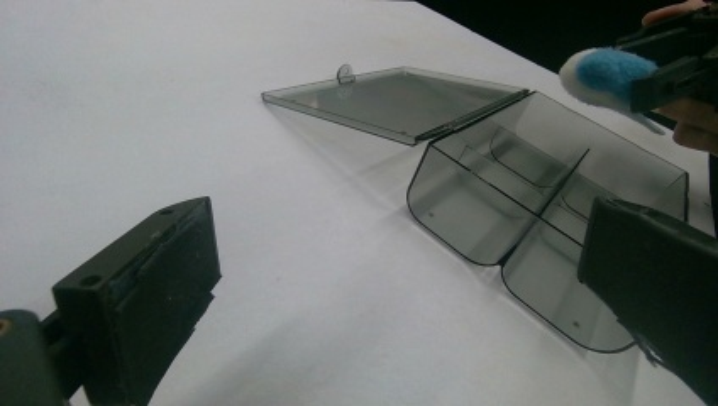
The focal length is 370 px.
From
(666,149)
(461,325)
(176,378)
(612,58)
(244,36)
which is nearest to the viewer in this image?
(176,378)

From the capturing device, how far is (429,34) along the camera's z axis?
1.715ft

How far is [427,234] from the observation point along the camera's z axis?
0.650ft

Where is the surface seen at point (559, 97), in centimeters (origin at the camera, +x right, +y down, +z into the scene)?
(26.5, -14.0, 48.2)

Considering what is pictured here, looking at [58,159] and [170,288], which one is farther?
[58,159]

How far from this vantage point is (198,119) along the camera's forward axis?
0.701ft

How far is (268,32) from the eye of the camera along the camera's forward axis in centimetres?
35.1

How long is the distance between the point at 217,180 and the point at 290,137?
6.1cm

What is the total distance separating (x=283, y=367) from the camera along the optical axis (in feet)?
0.404

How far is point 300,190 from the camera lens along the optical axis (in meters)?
0.194

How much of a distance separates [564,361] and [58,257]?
0.671 feet

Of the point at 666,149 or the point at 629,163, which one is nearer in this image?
the point at 629,163

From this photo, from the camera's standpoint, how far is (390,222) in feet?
0.644

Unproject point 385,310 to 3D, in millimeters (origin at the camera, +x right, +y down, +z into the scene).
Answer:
(11, 45, 153)

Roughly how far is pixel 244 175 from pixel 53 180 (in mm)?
78

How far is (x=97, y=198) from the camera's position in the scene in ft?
0.496

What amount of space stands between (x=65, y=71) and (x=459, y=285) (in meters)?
0.249
